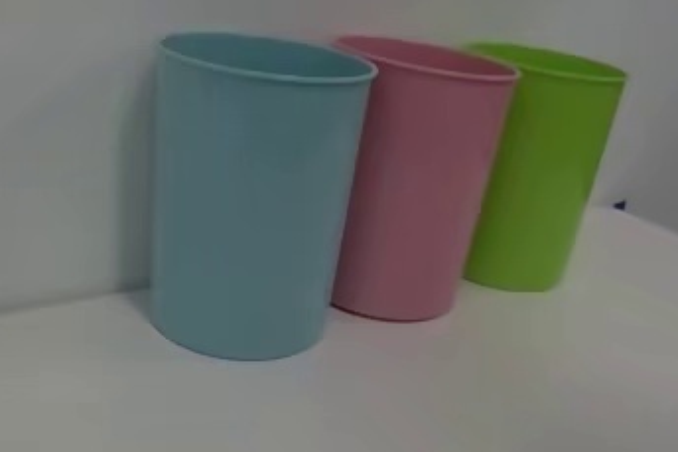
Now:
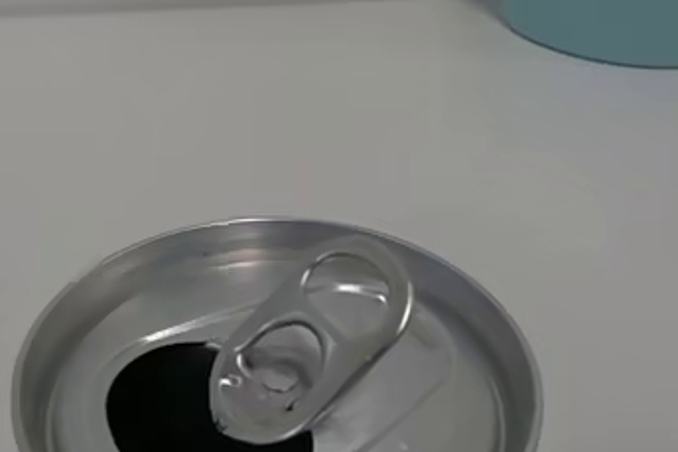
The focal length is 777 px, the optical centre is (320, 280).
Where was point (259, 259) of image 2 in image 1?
out of view
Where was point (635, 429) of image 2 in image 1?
out of view
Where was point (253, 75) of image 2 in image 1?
out of view
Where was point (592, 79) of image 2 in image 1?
[219, 380]
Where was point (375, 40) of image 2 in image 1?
[46, 358]
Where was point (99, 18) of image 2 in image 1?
out of view
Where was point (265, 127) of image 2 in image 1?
out of view
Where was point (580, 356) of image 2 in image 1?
out of view
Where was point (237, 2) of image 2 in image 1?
out of view
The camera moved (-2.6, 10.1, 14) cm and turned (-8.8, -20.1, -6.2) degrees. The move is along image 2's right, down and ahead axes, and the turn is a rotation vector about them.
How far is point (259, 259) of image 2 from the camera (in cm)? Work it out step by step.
Same point in image 1: out of view, so can't triangulate
Depth by eye: about 9.6 cm
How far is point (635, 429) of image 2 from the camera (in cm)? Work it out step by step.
Same point in image 1: out of view, so can't triangulate
Depth by eye: about 21.7 cm
